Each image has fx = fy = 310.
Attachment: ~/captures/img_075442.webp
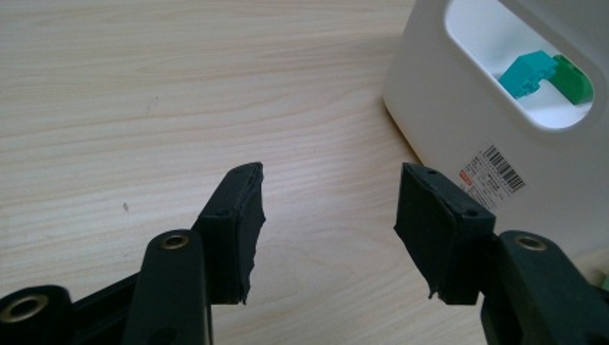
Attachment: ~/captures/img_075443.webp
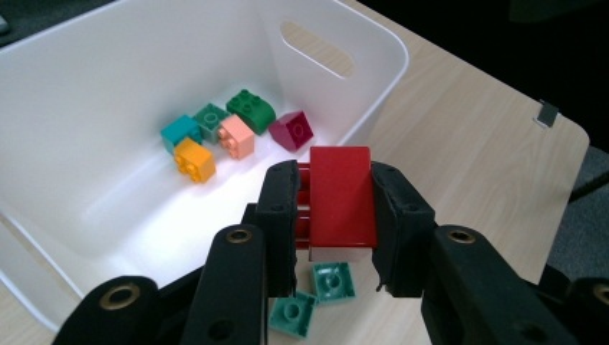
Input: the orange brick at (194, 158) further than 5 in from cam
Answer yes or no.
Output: Yes
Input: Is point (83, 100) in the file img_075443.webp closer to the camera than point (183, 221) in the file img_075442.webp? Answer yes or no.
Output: No
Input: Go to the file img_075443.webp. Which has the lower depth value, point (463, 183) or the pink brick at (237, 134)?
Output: pink brick at (237, 134)
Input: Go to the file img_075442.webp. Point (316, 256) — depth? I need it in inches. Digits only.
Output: 7.0
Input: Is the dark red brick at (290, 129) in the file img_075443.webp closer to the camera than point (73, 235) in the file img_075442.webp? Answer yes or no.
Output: No
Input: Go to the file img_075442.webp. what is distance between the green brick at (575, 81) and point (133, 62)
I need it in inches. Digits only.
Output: 15.1
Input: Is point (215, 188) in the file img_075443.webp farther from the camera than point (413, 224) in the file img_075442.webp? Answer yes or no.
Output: Yes
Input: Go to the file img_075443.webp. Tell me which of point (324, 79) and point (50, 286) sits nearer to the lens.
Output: point (50, 286)
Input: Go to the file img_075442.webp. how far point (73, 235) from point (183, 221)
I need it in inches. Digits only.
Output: 2.2
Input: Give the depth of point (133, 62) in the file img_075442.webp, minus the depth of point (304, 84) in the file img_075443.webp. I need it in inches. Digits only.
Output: -3.2
